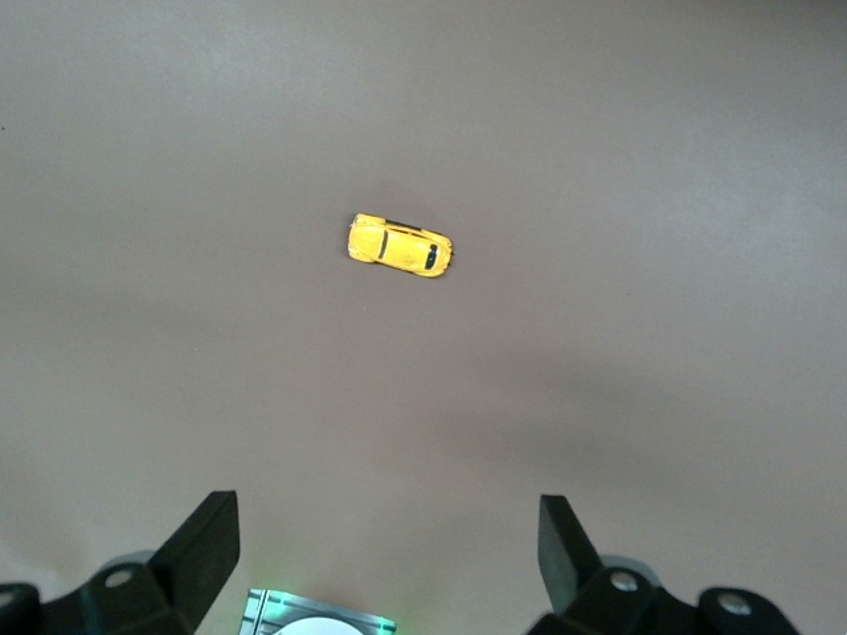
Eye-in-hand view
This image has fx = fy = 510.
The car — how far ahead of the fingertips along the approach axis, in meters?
About 0.360 m
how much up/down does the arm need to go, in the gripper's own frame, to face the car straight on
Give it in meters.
Up: 0.093 m
